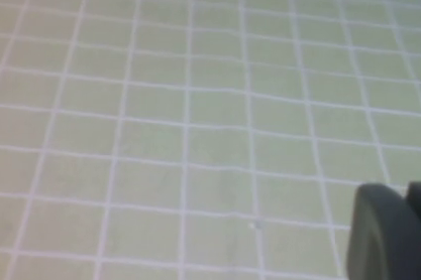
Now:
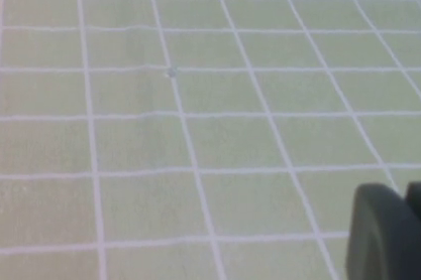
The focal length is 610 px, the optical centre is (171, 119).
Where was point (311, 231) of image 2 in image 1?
out of view
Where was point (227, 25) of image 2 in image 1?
[317, 173]
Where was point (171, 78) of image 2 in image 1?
[257, 230]
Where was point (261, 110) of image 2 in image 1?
[337, 278]
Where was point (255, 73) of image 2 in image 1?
[337, 233]
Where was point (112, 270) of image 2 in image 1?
out of view
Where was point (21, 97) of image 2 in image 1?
[125, 237]
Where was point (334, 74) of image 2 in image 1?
hidden
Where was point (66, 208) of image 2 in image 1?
out of view
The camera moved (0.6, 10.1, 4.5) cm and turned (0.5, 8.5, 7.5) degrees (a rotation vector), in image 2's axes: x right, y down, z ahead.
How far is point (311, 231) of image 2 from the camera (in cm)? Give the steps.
Same point in image 1: out of view, so can't triangulate
Depth ~ 30.0 cm
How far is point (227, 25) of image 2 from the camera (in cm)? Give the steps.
Same point in image 1: (317, 173)
Lens distortion: small
Corrected for the turn = (317, 173) rotated by (-0.5, -8.5, -7.5) degrees = (230, 164)
Disparity in y = 164 - 25 = 139 px
Pixels from centre = 164 - 119 = 45 px
Depth = (focal length * move down - pixels from centre * move ahead) / disparity = (610 * 10.1 - 45 * 4.5) / 139 = (6161 - 202.5) / 139 = 5958.5 / 139 = 42.9 cm
